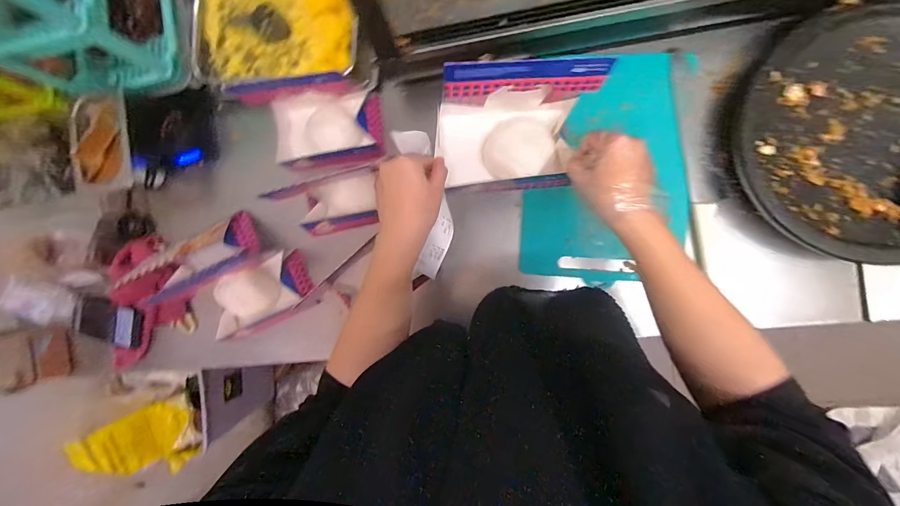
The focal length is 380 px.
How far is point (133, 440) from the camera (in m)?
0.83
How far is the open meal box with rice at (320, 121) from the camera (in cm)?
63.6
